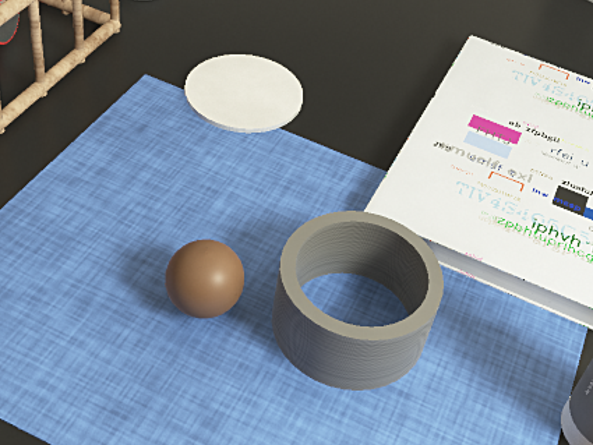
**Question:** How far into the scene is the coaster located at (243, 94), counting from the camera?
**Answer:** about 656 millimeters

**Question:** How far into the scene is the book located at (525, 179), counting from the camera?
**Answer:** about 607 millimeters

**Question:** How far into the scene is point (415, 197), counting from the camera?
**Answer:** about 582 millimeters

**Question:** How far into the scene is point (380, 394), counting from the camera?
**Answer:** about 497 millimeters

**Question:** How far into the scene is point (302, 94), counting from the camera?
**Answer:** about 665 millimeters

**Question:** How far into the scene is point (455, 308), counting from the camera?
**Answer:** about 544 millimeters

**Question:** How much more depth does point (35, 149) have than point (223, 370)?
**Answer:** about 102 millimeters

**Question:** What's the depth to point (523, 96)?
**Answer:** about 672 millimeters

